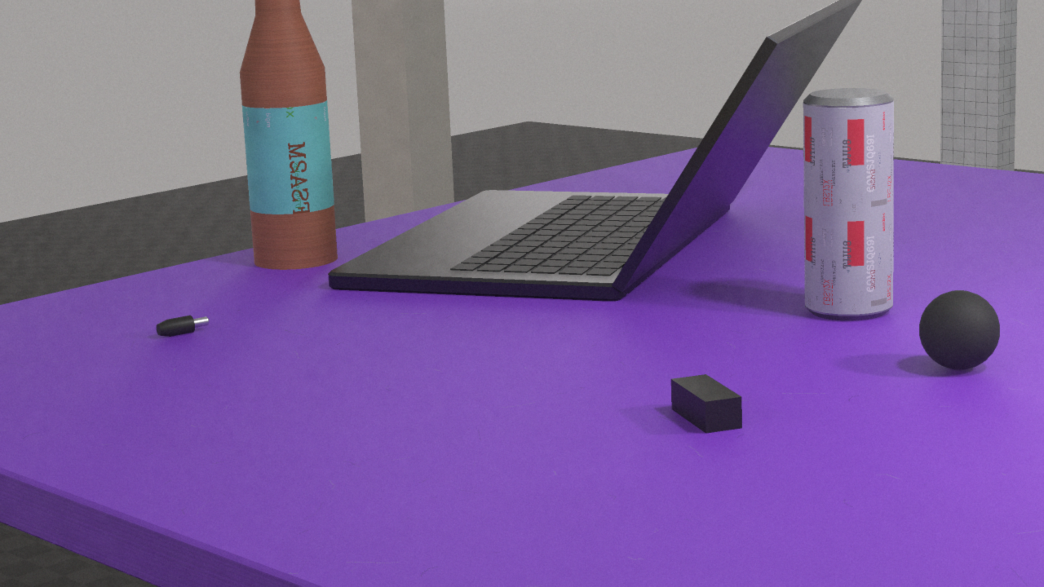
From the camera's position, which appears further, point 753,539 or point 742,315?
point 742,315

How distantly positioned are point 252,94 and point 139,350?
253 mm

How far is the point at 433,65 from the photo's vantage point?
8.029 feet

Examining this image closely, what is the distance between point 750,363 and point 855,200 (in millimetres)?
131

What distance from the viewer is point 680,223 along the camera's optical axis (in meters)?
1.256

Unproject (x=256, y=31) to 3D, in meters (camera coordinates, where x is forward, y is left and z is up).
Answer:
(1.316, 0.185, 0.182)

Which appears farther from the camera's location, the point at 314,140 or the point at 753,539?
the point at 314,140

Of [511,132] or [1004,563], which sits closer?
[1004,563]

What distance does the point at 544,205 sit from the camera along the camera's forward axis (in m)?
1.470

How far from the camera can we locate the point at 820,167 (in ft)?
3.662

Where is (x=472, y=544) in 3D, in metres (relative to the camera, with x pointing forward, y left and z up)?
(0.800, 0.021, -0.106)

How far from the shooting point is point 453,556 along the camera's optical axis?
787mm

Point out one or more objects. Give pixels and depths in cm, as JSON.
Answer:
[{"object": "block", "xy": [706, 403], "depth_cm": 93.0}, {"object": "can", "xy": [848, 203], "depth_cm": 111.3}]

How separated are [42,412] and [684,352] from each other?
0.358 meters

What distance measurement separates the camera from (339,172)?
645.7 centimetres

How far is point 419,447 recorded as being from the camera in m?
0.931

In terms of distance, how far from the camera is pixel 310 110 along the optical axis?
132.0cm

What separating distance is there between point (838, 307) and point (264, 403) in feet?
1.146
